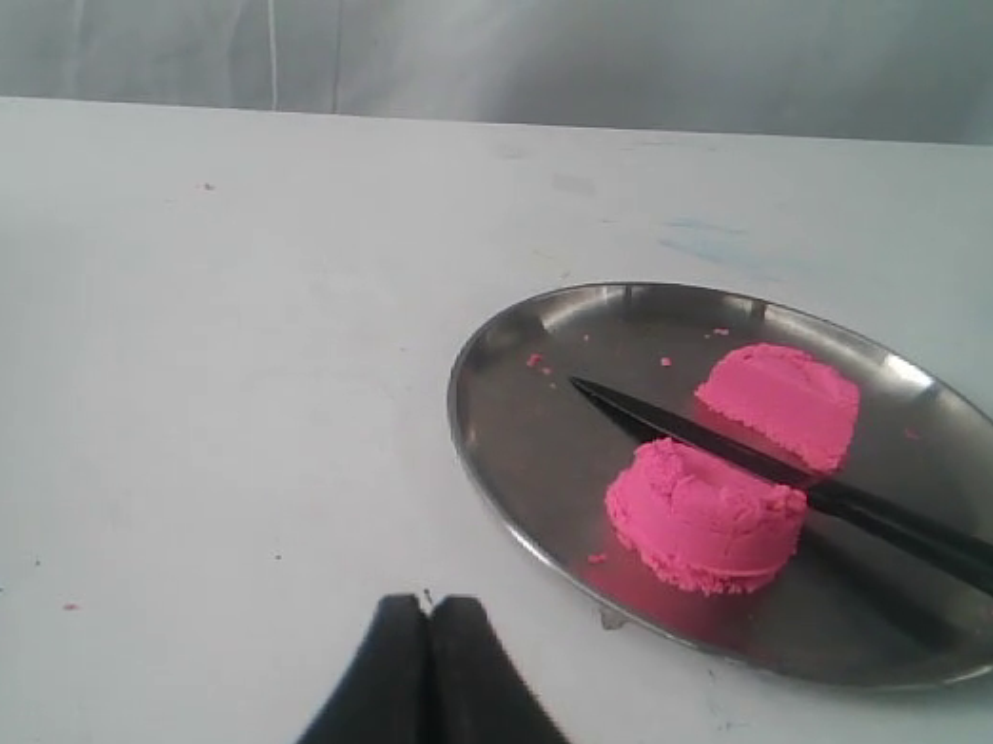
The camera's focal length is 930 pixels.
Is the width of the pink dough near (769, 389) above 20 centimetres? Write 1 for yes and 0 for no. 0
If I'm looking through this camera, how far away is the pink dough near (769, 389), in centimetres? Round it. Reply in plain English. The depth of the pink dough near (769, 389) is 42 centimetres.
